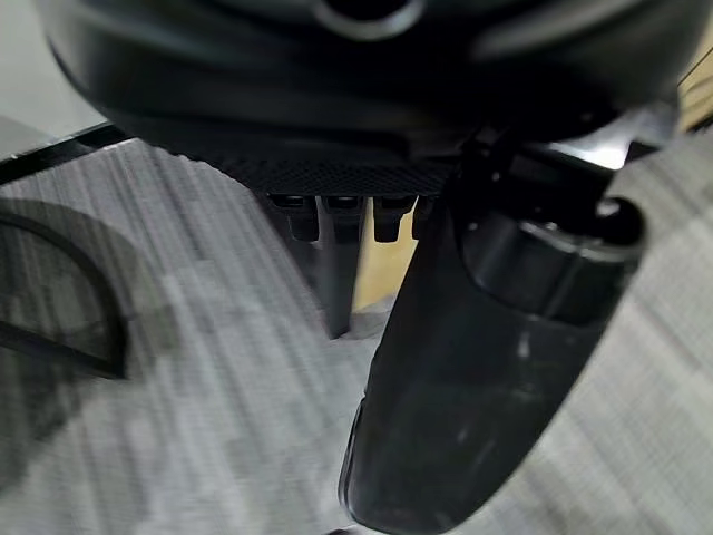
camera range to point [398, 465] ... 0.073 metres
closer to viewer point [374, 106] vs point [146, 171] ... point [374, 106]
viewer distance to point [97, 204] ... 0.720 metres
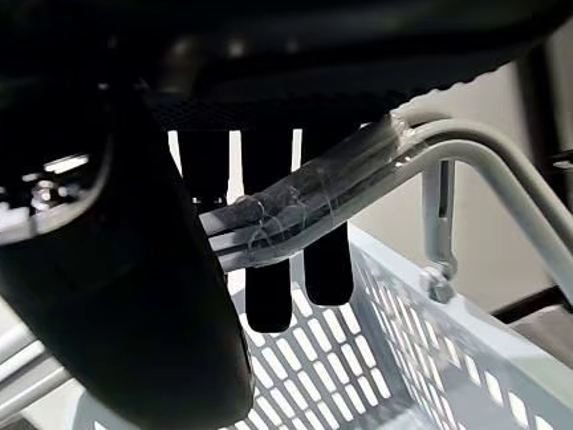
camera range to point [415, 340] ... 0.289 metres
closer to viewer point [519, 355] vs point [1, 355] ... point [1, 355]
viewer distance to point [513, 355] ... 0.179 metres
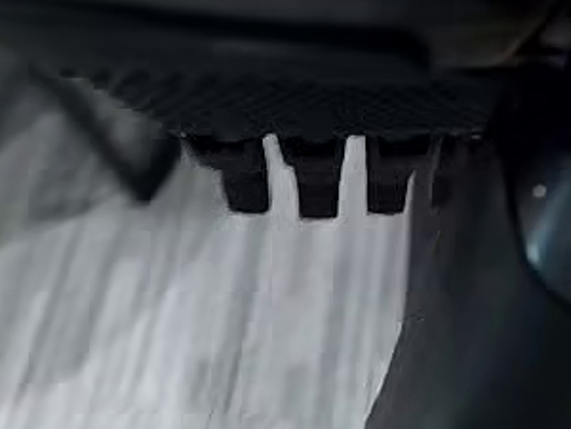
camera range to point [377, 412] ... 0.073 metres
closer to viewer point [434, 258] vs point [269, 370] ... point [434, 258]
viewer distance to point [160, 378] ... 0.632 metres
